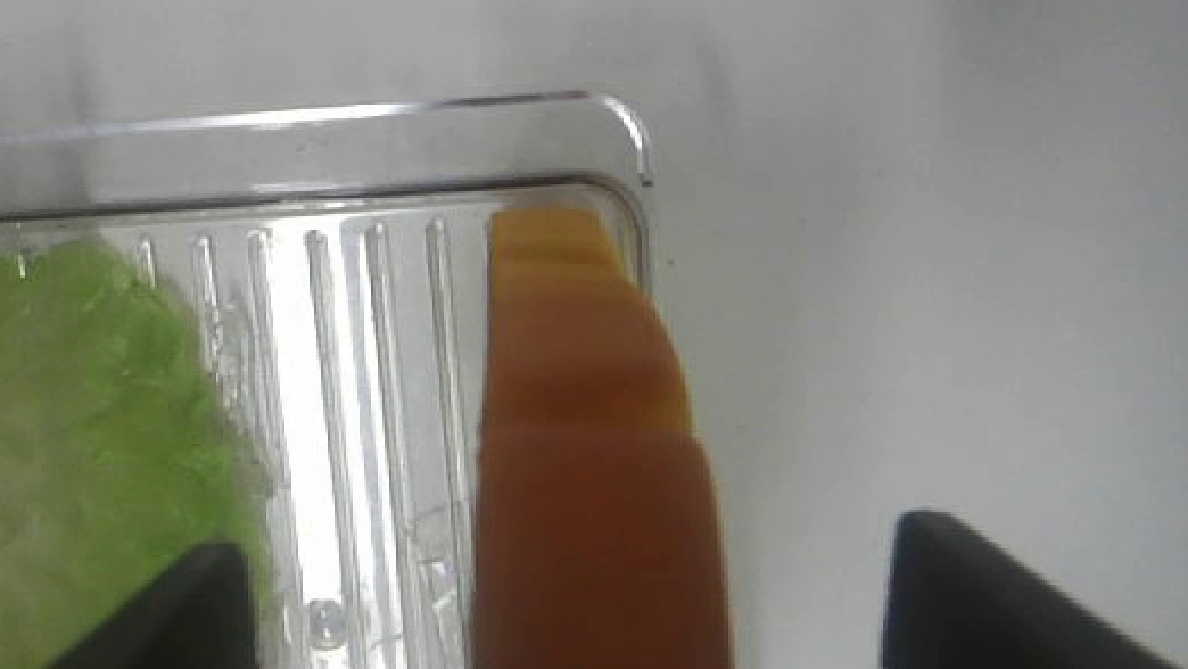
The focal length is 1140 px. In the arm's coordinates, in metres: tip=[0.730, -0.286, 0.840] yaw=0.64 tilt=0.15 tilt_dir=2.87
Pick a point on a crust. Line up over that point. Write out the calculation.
Crust: pixel (586, 606)
Spot straight below the gripper: (586, 354)
Offset right in the image ≈ 0.004 m
Offset up in the image ≈ 0.019 m, after correcting for the viewing angle (in raw pixels, the point is below the landing spot)
Image right, in the arm's axes = (cos(yaw), sin(yaw)) = (cos(0.64), sin(0.64)) = (0.802, 0.597)
Image up, in the arm's axes = (-sin(yaw), cos(yaw)) = (-0.597, 0.802)
Move = offset right · image right + offset up · image up = 0.004 · (0.802, 0.597) + 0.019 · (-0.597, 0.802) = (-0.008, 0.018) m
New position = tip + move = (0.730, -0.286) + (-0.008, 0.018) = (0.722, -0.268) m
Length of the move = √((-0.008)² + 0.018²) = 0.01970 m
Lined up to begin with (within 0.02 m)? 0.01970 < 0.02, so yes
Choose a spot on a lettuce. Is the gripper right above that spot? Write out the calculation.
Lettuce: pixel (5, 492)
Spot straight below the gripper: (586, 354)
Offset right in the image ≈ -0.097 m
Offset up in the image ≈ -0.019 m
Image right, in the arm's axes = (cos(yaw), sin(yaw)) = (cos(0.64), sin(0.64)) = (0.802, 0.597)
Image up, in the arm's axes = (-sin(yaw), cos(yaw)) = (-0.597, 0.802)
Move = offset right · image right + offset up · image up = -0.097 · (0.802, 0.597) + (-0.019) · (-0.597, 0.802) = (-0.066, -0.073) m
New position = tip + move = (0.730, -0.286) + (-0.066, -0.073) = (0.664, -0.359) m
Length of the move = √((-0.066)² + (-0.073)²) = 0.098 m
Lined up (within 0.02 m)? 0.098 ≥ 0.02, so no
